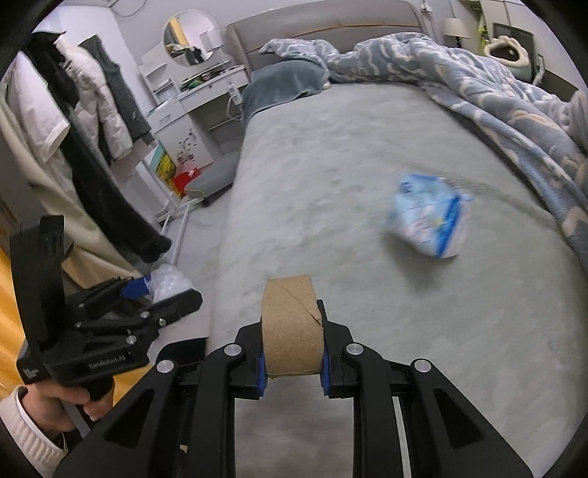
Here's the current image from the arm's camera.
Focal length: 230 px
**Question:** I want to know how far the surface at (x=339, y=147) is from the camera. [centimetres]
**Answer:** Looks like 37 cm.

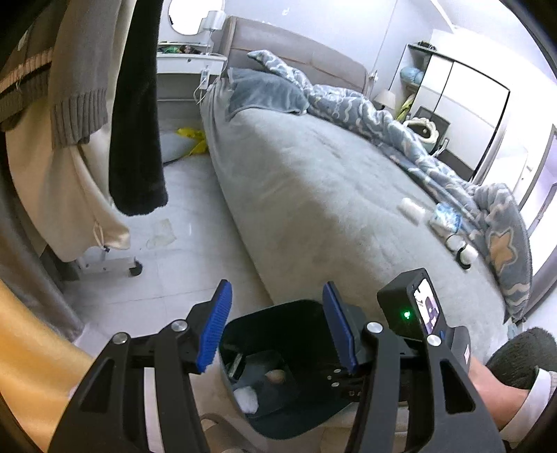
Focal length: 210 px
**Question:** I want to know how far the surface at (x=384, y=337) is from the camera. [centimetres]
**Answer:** Looks like 7 cm.

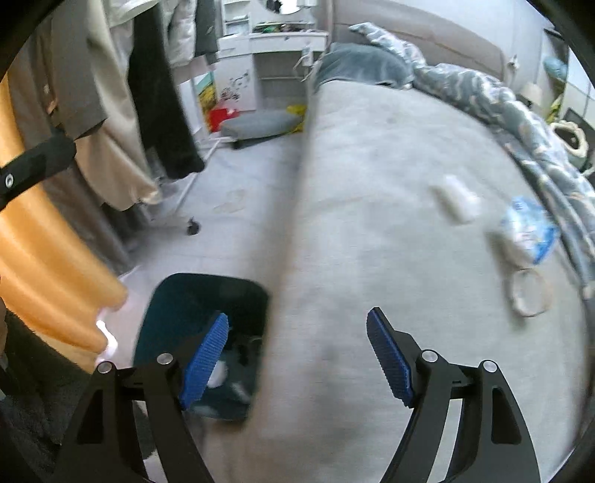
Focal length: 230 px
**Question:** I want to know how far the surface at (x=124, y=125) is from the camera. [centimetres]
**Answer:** Looks like 33 cm.

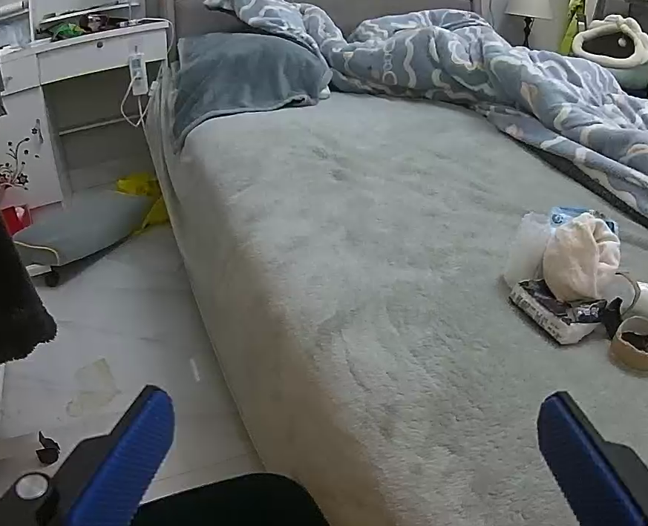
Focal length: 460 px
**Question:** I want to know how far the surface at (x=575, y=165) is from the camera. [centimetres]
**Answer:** Looks like 65 cm.

